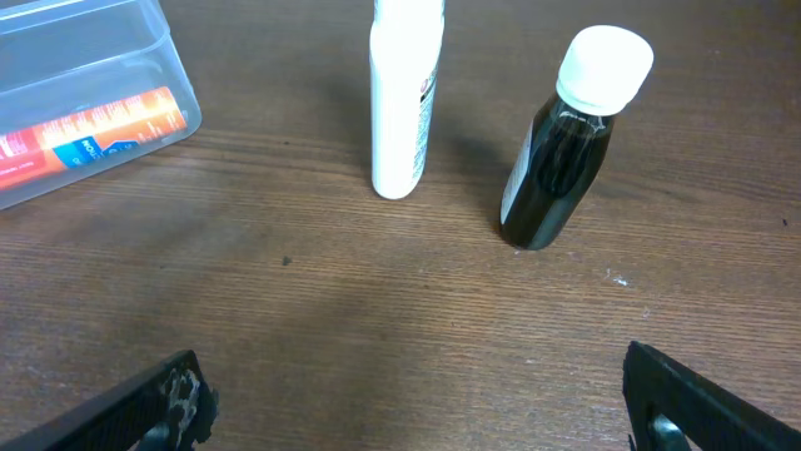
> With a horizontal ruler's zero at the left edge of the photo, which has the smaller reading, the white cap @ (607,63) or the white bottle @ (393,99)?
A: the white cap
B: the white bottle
B: the white bottle
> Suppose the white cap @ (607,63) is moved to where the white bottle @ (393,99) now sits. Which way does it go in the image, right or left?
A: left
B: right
A: left
